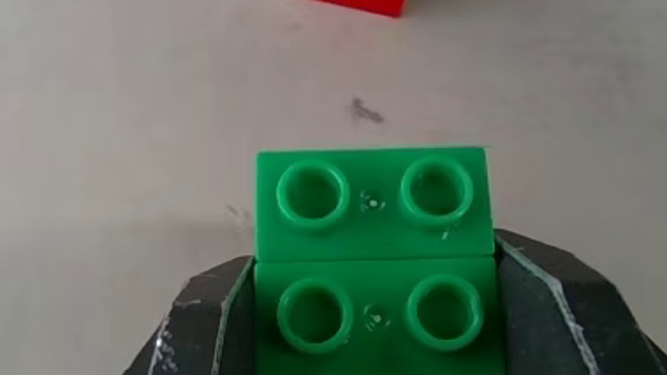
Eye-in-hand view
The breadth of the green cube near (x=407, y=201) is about 1.5 centimeters.
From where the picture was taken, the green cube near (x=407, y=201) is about 9.5 centimeters away.
